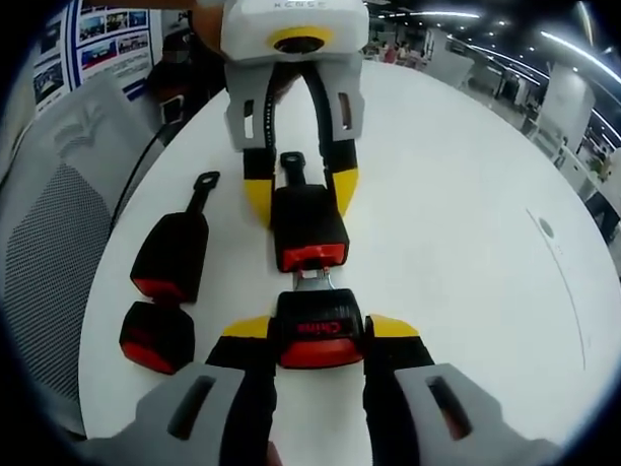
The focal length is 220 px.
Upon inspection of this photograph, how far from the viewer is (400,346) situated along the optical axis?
76 mm

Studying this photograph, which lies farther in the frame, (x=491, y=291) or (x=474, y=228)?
(x=474, y=228)

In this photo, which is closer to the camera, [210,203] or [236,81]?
[236,81]

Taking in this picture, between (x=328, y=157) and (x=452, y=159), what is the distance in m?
0.244

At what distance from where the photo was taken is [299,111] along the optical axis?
1.127 feet

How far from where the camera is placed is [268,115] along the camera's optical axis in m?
0.124

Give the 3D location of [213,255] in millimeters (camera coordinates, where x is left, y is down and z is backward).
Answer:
(82, 19, -168)

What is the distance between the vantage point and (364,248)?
0.581 ft

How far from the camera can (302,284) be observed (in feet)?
0.463

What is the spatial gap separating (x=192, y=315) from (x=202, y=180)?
149 millimetres

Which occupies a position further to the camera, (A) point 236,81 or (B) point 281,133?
(B) point 281,133

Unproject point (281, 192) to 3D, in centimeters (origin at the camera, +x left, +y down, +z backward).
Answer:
(2.4, -3.3, -17.2)

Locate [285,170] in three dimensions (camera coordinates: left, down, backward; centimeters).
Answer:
(2.6, -6.5, -21.6)

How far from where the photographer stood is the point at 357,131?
0.137 meters

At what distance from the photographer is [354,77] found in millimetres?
113

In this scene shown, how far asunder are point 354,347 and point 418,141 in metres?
0.313

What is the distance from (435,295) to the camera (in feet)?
0.488

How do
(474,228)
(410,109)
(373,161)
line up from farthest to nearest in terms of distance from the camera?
(410,109) → (373,161) → (474,228)

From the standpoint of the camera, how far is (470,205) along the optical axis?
0.212 metres

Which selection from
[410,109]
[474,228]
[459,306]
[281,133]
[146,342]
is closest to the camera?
[146,342]

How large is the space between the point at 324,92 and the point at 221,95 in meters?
0.481

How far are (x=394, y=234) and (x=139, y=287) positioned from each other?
21.5 centimetres

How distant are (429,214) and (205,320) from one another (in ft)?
0.747
